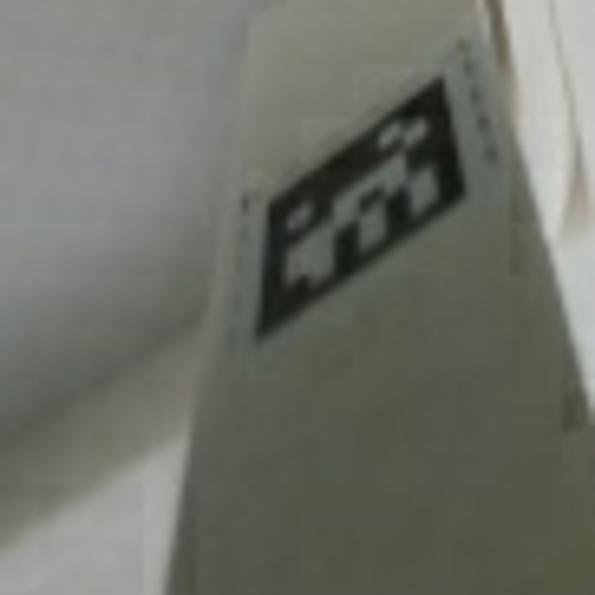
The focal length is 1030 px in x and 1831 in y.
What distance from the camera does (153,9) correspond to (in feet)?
0.602

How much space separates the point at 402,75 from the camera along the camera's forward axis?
0.398 ft

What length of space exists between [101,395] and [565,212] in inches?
3.50

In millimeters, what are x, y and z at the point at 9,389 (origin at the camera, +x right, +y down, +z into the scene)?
(-53, 10, 202)

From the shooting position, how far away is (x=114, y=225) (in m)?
0.193

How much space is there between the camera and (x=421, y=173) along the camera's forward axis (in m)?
0.107

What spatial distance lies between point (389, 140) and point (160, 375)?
88 millimetres

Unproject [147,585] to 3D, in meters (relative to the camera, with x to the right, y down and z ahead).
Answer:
(-0.026, 0.028, 0.184)

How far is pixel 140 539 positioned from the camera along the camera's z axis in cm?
18.2

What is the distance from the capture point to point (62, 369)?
0.658 feet

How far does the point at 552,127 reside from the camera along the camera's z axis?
0.162 meters

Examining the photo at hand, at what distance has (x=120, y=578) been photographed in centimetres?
18.4

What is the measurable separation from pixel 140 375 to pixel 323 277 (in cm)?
9.8

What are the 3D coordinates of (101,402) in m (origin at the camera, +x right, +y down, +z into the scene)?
(-0.036, 0.011, 0.198)

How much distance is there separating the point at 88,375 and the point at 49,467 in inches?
0.49

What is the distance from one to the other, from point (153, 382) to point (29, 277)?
0.025 m

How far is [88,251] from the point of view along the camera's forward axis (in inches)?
7.65
